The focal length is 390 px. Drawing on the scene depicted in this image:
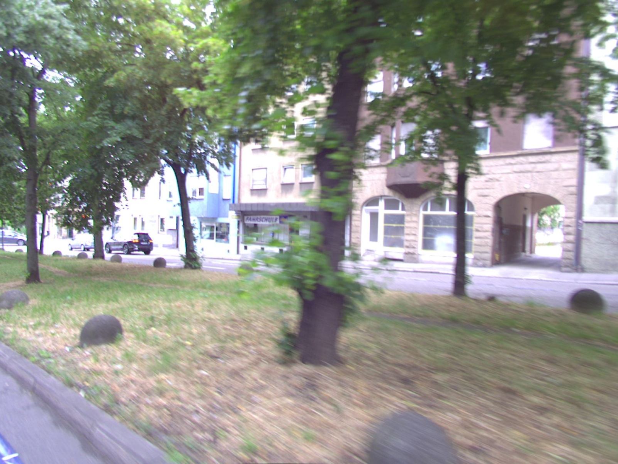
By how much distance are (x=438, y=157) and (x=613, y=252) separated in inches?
281

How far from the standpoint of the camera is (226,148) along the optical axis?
10587 millimetres

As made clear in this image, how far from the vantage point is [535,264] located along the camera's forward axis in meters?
18.4

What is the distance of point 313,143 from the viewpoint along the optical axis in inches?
134

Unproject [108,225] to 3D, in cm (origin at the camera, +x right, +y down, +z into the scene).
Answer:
(-657, -21, 1223)

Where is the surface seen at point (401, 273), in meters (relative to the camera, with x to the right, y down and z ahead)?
(3.49, 1.53, 14.85)

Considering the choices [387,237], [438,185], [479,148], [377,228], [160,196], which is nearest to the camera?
[479,148]

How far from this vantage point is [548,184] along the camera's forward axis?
1543 centimetres

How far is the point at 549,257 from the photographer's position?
74.0 feet

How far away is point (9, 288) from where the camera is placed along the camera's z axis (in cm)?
804

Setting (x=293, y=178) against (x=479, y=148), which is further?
(x=293, y=178)

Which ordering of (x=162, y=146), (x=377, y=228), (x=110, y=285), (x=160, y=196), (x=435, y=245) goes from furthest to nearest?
(x=160, y=196) → (x=377, y=228) → (x=435, y=245) → (x=162, y=146) → (x=110, y=285)

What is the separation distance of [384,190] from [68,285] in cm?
1506

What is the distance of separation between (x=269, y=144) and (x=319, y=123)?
197 centimetres

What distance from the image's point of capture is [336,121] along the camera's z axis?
3.12 metres

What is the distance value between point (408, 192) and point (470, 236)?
3343mm

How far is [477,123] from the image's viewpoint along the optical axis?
6.16 meters

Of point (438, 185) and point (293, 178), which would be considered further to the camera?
point (293, 178)

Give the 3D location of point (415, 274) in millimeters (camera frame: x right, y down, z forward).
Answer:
(3953, 1537, 14755)

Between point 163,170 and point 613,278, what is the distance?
47.0 ft

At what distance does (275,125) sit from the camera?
3128 millimetres

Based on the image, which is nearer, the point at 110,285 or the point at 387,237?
the point at 110,285

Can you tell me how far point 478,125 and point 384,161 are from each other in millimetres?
13662
